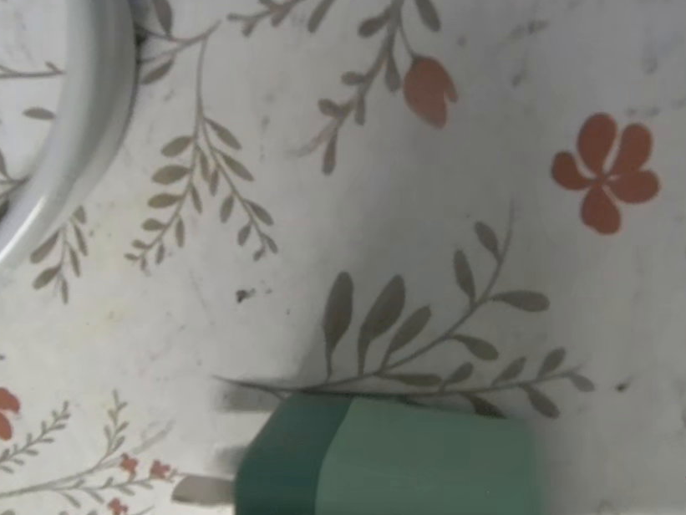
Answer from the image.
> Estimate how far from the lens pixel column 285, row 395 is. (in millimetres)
108 mm or so.
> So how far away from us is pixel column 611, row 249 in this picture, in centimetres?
Somewhere near 9.0 cm.
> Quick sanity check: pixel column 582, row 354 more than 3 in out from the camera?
Yes.
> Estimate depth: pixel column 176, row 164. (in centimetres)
It's about 10.2 cm away.
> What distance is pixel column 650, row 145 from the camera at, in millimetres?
Pixel column 650, row 145 sits about 86 mm away.
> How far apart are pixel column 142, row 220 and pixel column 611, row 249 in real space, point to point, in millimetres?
Around 82 mm.
